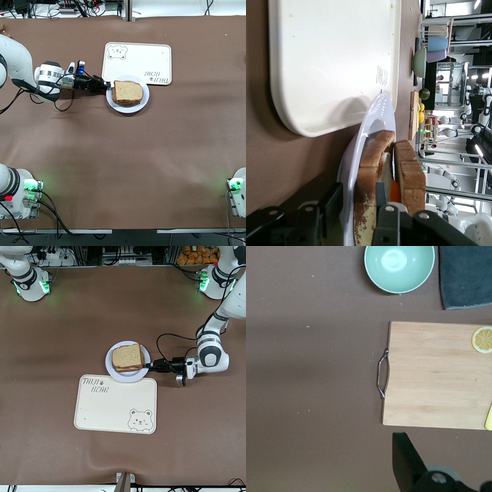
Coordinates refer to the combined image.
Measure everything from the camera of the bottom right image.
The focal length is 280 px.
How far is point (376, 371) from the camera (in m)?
0.619
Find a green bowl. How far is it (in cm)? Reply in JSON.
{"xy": [399, 256], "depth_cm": 56.8}
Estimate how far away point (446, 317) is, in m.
0.597
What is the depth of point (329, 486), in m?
0.670
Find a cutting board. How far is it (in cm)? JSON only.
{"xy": [443, 373], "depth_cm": 60.9}
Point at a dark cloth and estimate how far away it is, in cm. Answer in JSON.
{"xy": [471, 247], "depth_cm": 56.8}
